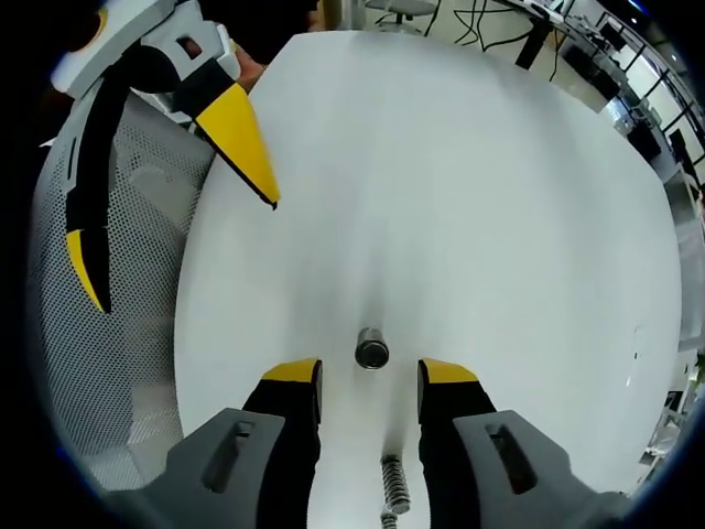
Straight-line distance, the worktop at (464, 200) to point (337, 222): 0.104 m.
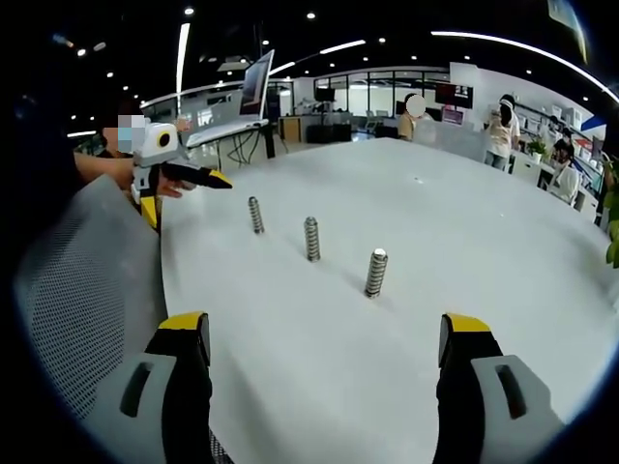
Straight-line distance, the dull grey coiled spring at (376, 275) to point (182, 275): 0.256 m.
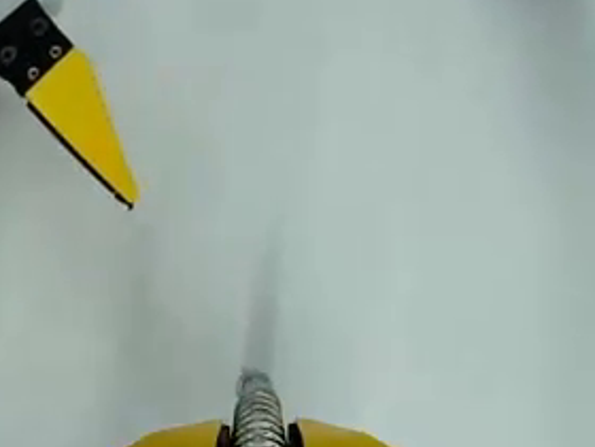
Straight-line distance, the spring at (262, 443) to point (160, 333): 0.107 m.
